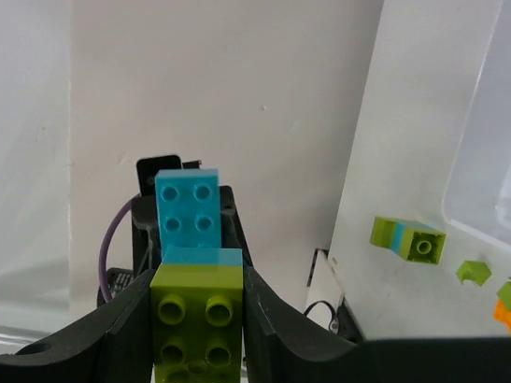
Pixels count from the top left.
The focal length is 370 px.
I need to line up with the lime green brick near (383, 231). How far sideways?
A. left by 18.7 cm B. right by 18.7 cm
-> B. right by 18.7 cm
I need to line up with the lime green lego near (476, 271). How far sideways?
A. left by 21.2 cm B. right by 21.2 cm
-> B. right by 21.2 cm
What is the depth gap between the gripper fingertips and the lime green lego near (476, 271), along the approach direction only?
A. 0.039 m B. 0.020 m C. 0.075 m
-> C. 0.075 m
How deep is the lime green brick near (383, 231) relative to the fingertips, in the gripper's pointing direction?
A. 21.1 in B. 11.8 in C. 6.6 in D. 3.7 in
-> C. 6.6 in
